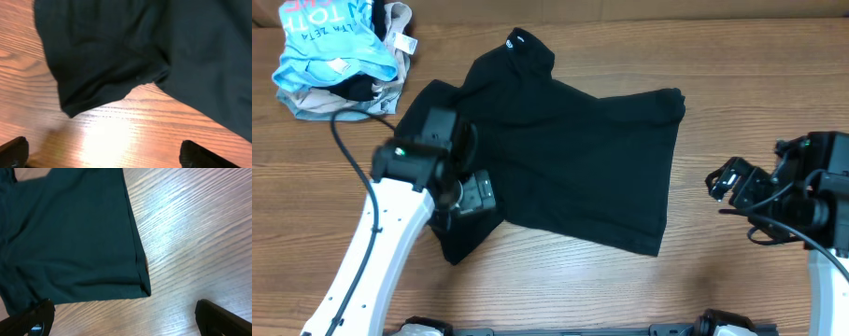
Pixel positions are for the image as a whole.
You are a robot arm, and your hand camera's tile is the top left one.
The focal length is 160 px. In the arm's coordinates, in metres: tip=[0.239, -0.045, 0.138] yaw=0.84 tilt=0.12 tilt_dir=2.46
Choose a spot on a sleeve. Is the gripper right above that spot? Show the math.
Sleeve: at (94, 64)
Where the gripper would land: (105, 79)
Error right in the picture ≈ -0.014 m
Error up in the picture ≈ 0.021 m
Picture right, in the arm's axes = (cos(yaw), sin(yaw)) = (cos(0.84), sin(0.84)) = (0.667, 0.745)
Picture up, in the arm's axes = (-sin(yaw), cos(yaw)) = (-0.745, 0.667)
Move = error right × picture right + error up × picture up = -0.014 × (0.667, 0.745) + 0.021 × (-0.745, 0.667) = (-0.025, 0.004) m
Target = tip + move = (0.239, -0.045) + (-0.025, 0.004) = (0.214, -0.041) m
Length of the move = √((-0.025)² + 0.004²) = 0.025 m
Lined up (within 0.02 m)? 0.025 ≥ 0.02, so no
